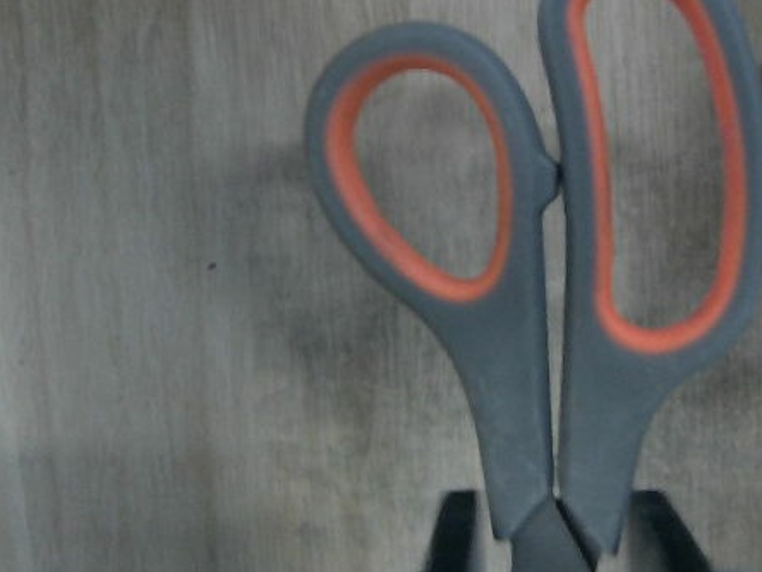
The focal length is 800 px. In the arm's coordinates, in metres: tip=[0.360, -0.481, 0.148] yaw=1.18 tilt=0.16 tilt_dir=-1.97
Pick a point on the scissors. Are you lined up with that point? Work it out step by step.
Scissors: at (622, 366)
Spot straight below the gripper: (553, 535)
Offset right in the picture ≈ 0.014 m
Offset up in the picture ≈ 0.039 m
Picture right, in the arm's axes = (cos(yaw), sin(yaw)) = (cos(1.18), sin(1.18)) = (0.381, 0.925)
Picture up, in the arm's axes = (-sin(yaw), cos(yaw)) = (-0.925, 0.381)
Move = offset right · picture right + offset up · picture up = 0.014 · (0.381, 0.925) + 0.039 · (-0.925, 0.381) = (-0.031, 0.028) m
New position = tip + move = (0.360, -0.481) + (-0.031, 0.028) = (0.329, -0.453) m
Length of the move = √((-0.031)² + 0.028²) = 0.042 m
Lined up (within 0.02 m)? 0.042 ≥ 0.02, so no
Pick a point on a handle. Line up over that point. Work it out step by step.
Handle: at (488, 322)
Spot straight below the gripper: (553, 535)
Offset right in the picture ≈ -0.008 m
Offset up in the picture ≈ 0.048 m
Picture right, in the arm's axes = (cos(yaw), sin(yaw)) = (cos(1.18), sin(1.18)) = (0.381, 0.925)
Picture up, in the arm's axes = (-sin(yaw), cos(yaw)) = (-0.925, 0.381)
Move = offset right · picture right + offset up · picture up = -0.008 · (0.381, 0.925) + 0.048 · (-0.925, 0.381) = (-0.047, 0.011) m
New position = tip + move = (0.360, -0.481) + (-0.047, 0.011) = (0.313, -0.470) m
Length of the move = √((-0.047)² + 0.011²) = 0.048 m
Lined up to begin with (within 0.02 m)? 0.048 ≥ 0.02, so no
